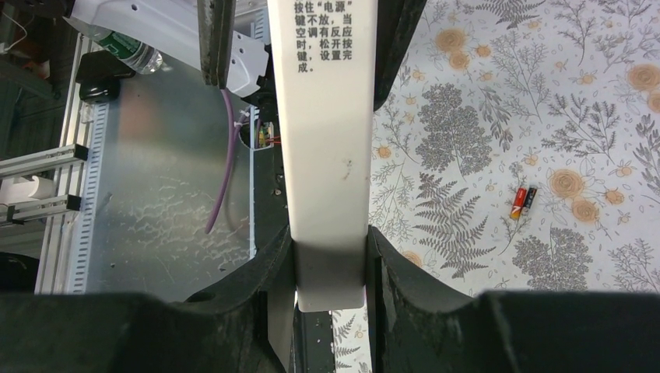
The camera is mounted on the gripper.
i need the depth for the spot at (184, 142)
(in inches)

25.0 inches

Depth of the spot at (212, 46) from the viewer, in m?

0.101 metres

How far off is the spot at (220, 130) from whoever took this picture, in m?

0.618 metres

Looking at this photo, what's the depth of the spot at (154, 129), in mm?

665 millimetres

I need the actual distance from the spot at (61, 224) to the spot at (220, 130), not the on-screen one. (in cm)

38.6 centimetres

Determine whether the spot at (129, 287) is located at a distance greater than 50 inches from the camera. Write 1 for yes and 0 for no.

0

